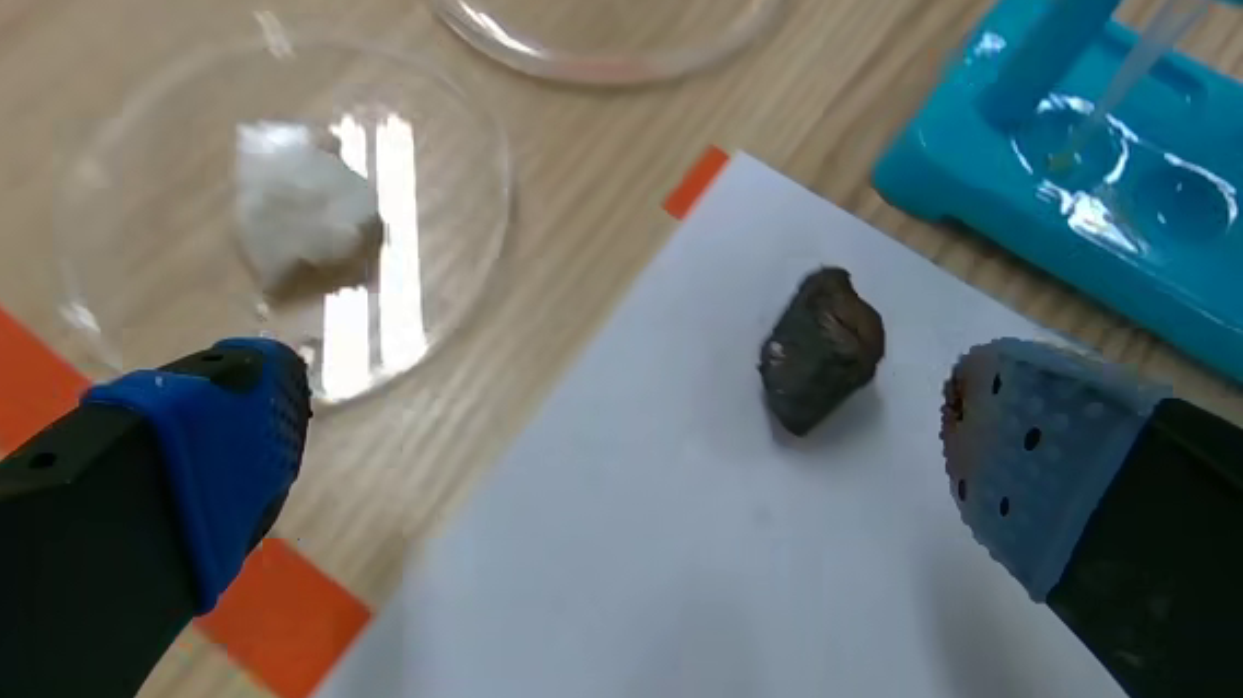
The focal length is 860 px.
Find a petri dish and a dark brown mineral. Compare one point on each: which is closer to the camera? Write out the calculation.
Petri dish: at (160, 285), depth ≈ 16.8 cm
Dark brown mineral: at (821, 353), depth ≈ 14.1 cm
Depths: 14.1 < 16.8
Answer: dark brown mineral
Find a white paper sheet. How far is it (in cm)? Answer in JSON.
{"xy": [696, 653], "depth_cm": 14.1}
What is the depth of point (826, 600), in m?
0.145
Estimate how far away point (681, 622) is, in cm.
14.3
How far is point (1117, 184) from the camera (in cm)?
16.0
